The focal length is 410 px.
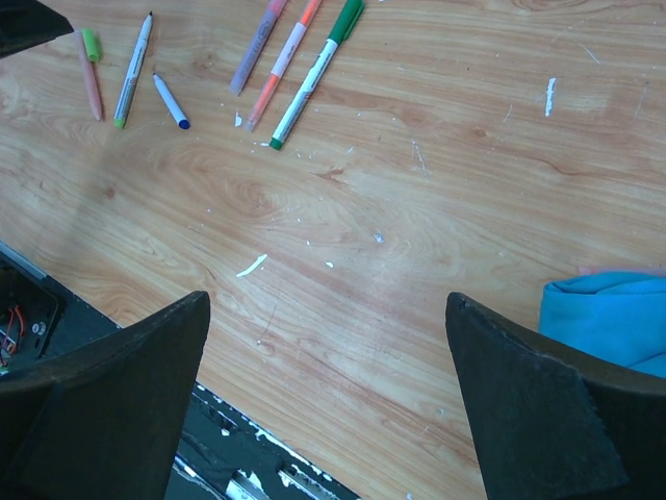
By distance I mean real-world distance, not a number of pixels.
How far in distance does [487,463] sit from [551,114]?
23.0 centimetres

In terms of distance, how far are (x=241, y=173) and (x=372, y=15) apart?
0.170 m

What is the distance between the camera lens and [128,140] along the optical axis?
1.418 ft

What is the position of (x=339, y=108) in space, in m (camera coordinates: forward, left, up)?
(0.326, -0.008, 0.112)

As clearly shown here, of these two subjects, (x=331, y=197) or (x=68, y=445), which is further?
(x=331, y=197)

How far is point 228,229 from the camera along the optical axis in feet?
1.166

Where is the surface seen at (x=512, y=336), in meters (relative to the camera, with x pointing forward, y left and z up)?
(0.099, -0.045, -0.022)

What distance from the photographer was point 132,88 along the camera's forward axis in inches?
17.23

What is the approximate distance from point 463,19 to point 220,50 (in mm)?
230

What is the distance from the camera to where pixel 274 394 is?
0.313 m

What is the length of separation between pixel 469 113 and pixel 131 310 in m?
0.347

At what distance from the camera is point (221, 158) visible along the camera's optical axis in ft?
1.221

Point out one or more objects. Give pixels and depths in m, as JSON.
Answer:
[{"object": "purple pen", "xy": [257, 47], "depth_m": 0.364}, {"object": "orange pen", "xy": [282, 60], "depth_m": 0.349}, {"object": "blue-ended pen", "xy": [170, 102], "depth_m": 0.403}, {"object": "teal cloth", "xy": [609, 318], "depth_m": 0.200}, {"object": "green-topped pen", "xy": [312, 75], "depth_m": 0.332}]

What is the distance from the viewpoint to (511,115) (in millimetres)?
269

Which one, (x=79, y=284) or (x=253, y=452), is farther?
(x=79, y=284)

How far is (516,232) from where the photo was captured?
0.843ft

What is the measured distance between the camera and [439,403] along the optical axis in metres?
0.261

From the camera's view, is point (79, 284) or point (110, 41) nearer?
point (79, 284)
